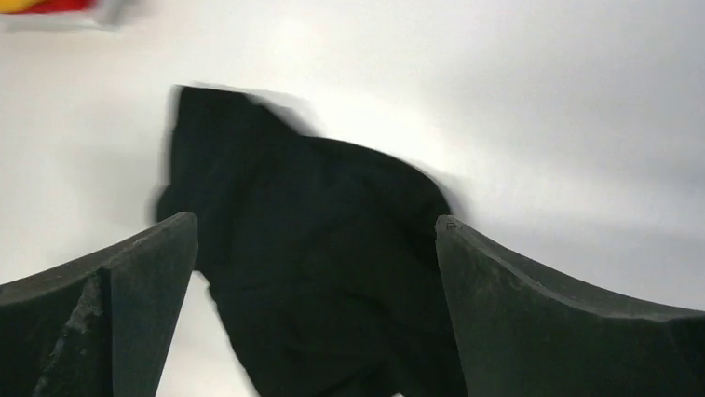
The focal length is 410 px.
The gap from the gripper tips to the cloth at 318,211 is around 196 mm.
